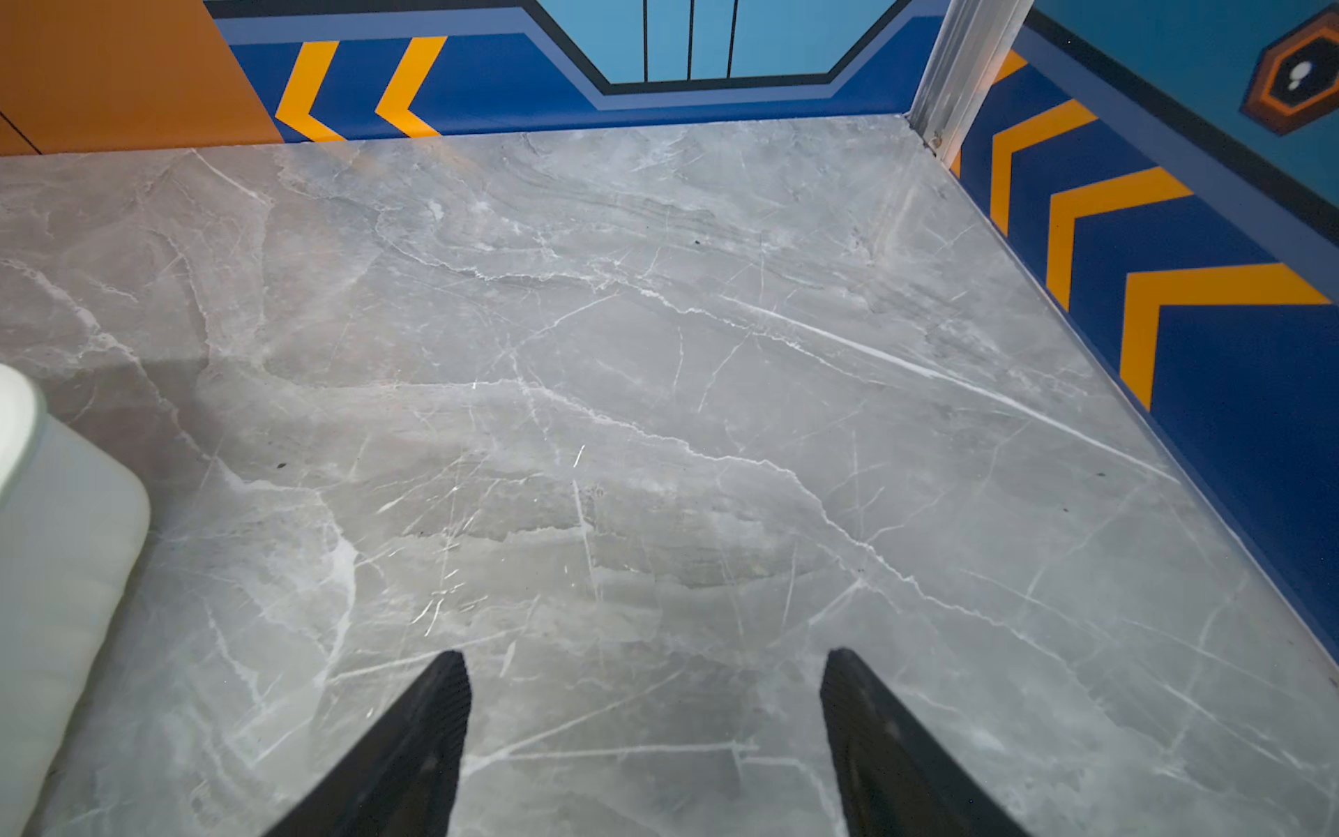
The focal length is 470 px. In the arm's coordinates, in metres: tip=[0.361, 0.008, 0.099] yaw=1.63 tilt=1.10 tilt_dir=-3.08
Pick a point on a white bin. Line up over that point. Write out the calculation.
White bin: pixel (104, 521)
Going straight down, the gripper lands at: (653, 718)
Offset right in the picture ≈ -0.205 m
Offset up in the picture ≈ 0.058 m
Picture right, in the arm's axes = (cos(yaw), sin(yaw)) = (cos(1.63), sin(1.63)) = (-0.059, 0.998)
Picture up, in the arm's axes = (-sin(yaw), cos(yaw)) = (-0.998, -0.059)
Move = offset right × picture right + offset up × picture up = -0.205 × (-0.059, 0.998) + 0.058 × (-0.998, -0.059) = (-0.046, -0.208) m
Target = tip + move = (0.361, 0.008) + (-0.046, -0.208) = (0.315, -0.200) m
Distance to move = √((-0.046)² + (-0.208)²) = 0.213 m
Lined up already (within 0.02 m)? 0.213 ≥ 0.02, so no
